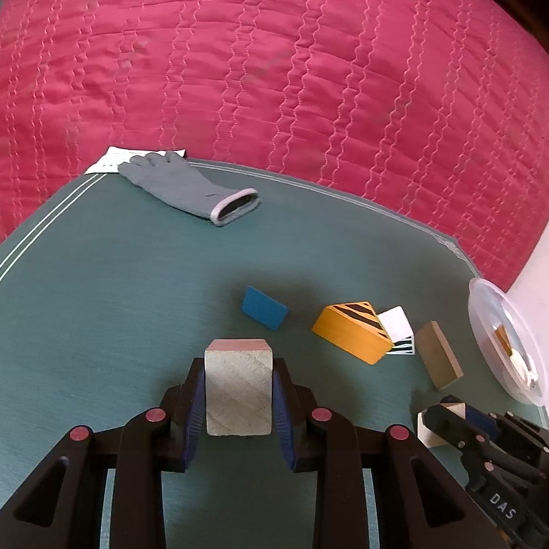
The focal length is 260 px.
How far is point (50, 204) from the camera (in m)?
0.244
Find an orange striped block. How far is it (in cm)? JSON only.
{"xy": [353, 327], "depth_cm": 16.7}
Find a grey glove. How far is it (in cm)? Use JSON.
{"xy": [167, 176], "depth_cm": 28.9}
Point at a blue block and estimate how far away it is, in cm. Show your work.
Location: (259, 306)
Endpoints: (244, 297), (283, 320)
Span in the image = √((283 - 244)² + (320 - 297)²) = 45 px
True span ≈ 3.1 cm
Distance from the camera = focal length × true span / span in the image = 260 × 3.1 / 45 = 17.9 cm
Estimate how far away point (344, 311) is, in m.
0.169
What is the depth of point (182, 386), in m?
0.097
